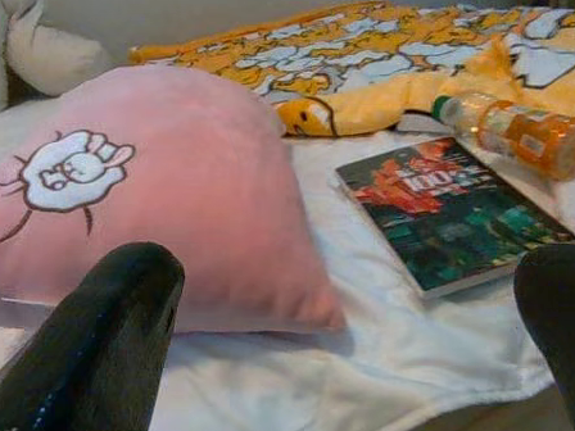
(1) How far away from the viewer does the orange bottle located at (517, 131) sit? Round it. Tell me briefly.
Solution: Its depth is about 48 cm.
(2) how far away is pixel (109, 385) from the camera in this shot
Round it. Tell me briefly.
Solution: Close to 7 cm.
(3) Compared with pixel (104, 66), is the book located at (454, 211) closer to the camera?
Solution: Yes.
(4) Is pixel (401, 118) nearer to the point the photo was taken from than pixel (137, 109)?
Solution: No.
